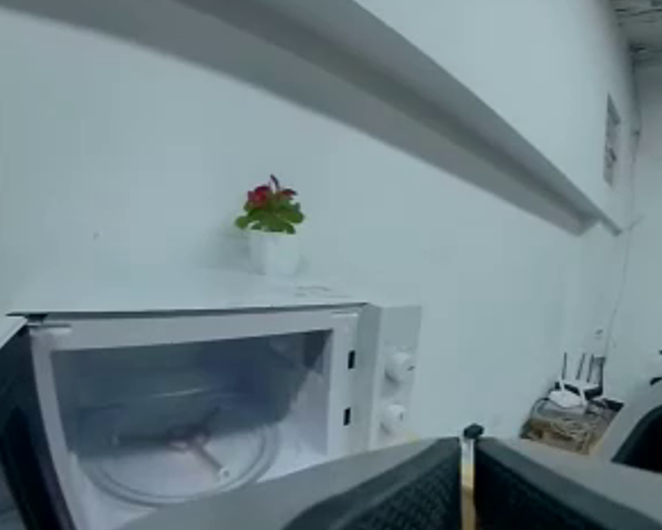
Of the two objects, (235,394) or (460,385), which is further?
(460,385)

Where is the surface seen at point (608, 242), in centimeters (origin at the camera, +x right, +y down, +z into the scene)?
(190.5, -16.8, 185.9)

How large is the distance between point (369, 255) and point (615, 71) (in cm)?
223.6

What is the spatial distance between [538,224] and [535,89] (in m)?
0.64

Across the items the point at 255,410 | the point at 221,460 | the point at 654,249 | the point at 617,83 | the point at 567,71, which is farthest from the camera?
the point at 654,249

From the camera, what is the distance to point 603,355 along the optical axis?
1.99m

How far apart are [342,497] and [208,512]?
3.0 cm

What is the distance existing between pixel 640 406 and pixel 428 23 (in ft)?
2.58

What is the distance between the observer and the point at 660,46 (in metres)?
1.64

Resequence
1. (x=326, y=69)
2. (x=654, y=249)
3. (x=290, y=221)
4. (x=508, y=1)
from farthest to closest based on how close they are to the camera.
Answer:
(x=654, y=249) → (x=508, y=1) → (x=326, y=69) → (x=290, y=221)

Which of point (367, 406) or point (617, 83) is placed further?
point (617, 83)

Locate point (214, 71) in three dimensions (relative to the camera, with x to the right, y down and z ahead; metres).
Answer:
(-0.222, -0.333, 0.590)

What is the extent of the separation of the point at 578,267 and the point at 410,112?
162.7 centimetres

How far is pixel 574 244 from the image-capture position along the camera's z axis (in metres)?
1.63

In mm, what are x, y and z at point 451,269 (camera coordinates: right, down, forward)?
(369, 15, 1023)

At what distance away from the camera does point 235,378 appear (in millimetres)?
606

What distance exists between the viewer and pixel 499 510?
0.08m

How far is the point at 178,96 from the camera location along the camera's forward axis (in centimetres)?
56.9

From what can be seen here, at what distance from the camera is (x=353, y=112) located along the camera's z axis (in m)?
0.76

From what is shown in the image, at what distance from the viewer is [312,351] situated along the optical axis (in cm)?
45.2

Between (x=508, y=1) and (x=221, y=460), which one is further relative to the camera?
(x=508, y=1)

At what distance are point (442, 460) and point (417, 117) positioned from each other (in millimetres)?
921

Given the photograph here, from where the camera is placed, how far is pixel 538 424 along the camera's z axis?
142.3 cm
